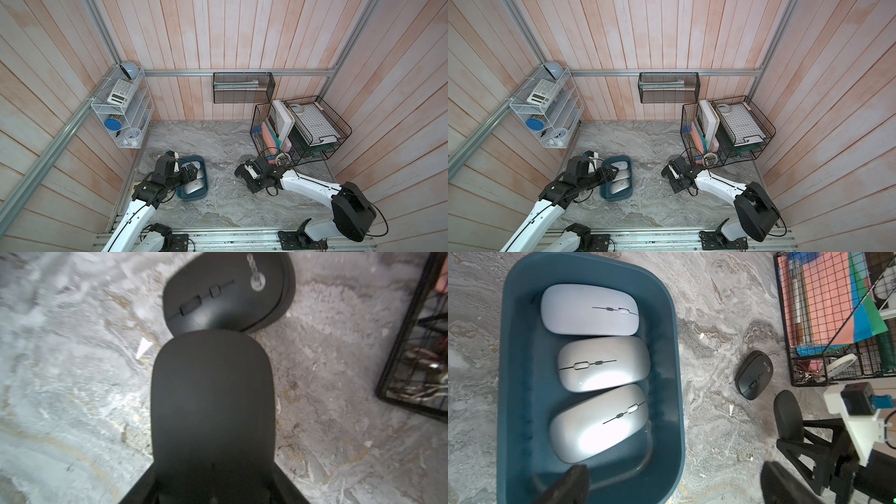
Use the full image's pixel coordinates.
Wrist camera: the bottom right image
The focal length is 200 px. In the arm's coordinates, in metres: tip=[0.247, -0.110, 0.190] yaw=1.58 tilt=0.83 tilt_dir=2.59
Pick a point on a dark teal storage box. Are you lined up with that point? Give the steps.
Dark teal storage box: at (672, 320)
Where the gripper would land if it went straight down: (604, 429)
Error right in the picture ≈ 0.064 m
Error up in the picture ≈ 0.118 m
Picture right, in the arm's axes = (cos(yaw), sin(yaw)) = (cos(1.58), sin(1.58)) = (-0.009, 1.000)
Picture up, in the arm's axes = (-sin(yaw), cos(yaw)) = (-1.000, -0.009)
Move = error right × picture right + error up × picture up = 0.064 × (-0.009, 1.000) + 0.118 × (-1.000, -0.009) = (-0.119, 0.063) m
Goal = tip + move = (0.247, -0.110) + (-0.119, 0.063) = (0.128, -0.047) m
Distance to move = √((-0.119)² + 0.063²) = 0.135 m
Lined up (within 0.02 m)? 0.135 ≥ 0.02, so no
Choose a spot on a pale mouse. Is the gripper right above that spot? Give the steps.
Pale mouse: at (589, 311)
Where the gripper would land if it went straight down: (604, 429)
Error right in the picture ≈ -0.026 m
Error up in the picture ≈ 0.125 m
Picture right, in the arm's axes = (cos(yaw), sin(yaw)) = (cos(1.58), sin(1.58)) = (-0.009, 1.000)
Picture up, in the arm's axes = (-sin(yaw), cos(yaw)) = (-1.000, -0.009)
Move = error right × picture right + error up × picture up = -0.026 × (-0.009, 1.000) + 0.125 × (-1.000, -0.009) = (-0.125, -0.027) m
Goal = tip + move = (0.247, -0.110) + (-0.125, -0.027) = (0.122, -0.137) m
Distance to move = √((-0.125)² + (-0.027)²) = 0.128 m
Lined up (within 0.02 m)? 0.128 ≥ 0.02, so no
